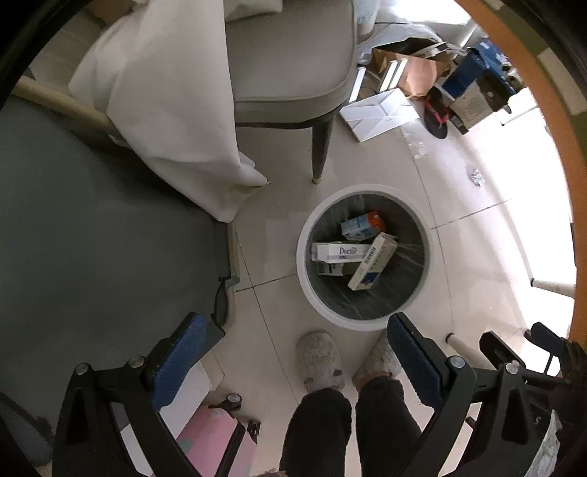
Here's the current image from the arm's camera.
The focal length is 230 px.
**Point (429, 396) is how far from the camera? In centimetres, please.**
6.1 centimetres

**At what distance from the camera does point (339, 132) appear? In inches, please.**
24.2 inches

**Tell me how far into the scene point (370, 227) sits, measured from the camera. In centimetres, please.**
44.8 centimetres

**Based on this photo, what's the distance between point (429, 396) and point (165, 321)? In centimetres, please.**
39.6 centimetres

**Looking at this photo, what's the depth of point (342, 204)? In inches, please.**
15.7 inches

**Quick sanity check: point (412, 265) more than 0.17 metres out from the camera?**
yes

